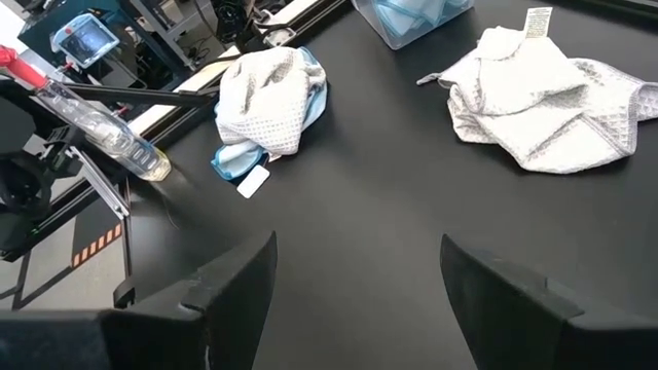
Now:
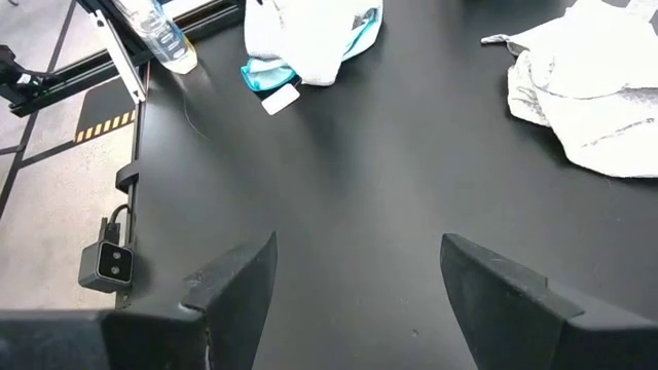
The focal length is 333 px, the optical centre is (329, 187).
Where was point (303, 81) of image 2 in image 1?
[270, 157]
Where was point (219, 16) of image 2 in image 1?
[181, 122]
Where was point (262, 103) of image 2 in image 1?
[238, 189]
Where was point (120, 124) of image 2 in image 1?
[114, 237]
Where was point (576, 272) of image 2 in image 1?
[565, 273]
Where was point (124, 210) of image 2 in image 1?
hidden
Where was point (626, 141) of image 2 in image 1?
[565, 139]
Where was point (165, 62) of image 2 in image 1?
[141, 174]
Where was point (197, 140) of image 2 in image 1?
[185, 239]
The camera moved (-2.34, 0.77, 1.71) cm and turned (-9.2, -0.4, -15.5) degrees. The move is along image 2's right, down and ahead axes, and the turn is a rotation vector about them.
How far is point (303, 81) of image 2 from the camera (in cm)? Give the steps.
In image 1: (270, 157)
Lens distortion: small
With the camera's turn undone = (270, 157) rotated by (9.2, 0.4, 15.5) degrees = (288, 88)
Shift in x = 288 - 303 = -15 px
Pixels from centre = 288 - 329 = -41 px
Depth = (focal length * move right - pixels from centre * move ahead) / shift = (333 * (-2.34) - (-41) * 1.71) / (-15) = (-779.22 - (-70.11)) / (-15) = -709.11 / (-15) = 47.3 cm
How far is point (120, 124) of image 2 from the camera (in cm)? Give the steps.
In image 1: (114, 237)
Lens distortion: small
With the camera's turn undone = (114, 237) rotated by (9.2, 0.4, 15.5) degrees = (118, 125)
Shift in x = 118 - 120 = -2 px, too small to triangulate
Estimated depth: about 200.4 cm
